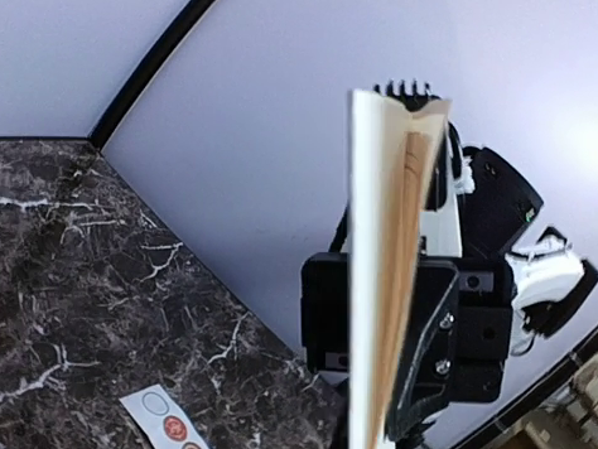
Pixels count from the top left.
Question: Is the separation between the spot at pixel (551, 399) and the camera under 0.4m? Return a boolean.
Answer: false

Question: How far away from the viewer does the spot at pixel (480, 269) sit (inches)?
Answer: 7.5in

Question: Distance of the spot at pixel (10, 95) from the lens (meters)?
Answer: 0.568m

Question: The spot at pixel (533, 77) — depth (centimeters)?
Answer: 66.3cm

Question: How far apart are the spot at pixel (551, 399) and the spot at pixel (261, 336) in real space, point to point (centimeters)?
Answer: 58.9cm

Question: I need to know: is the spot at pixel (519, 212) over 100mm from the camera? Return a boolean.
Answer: true

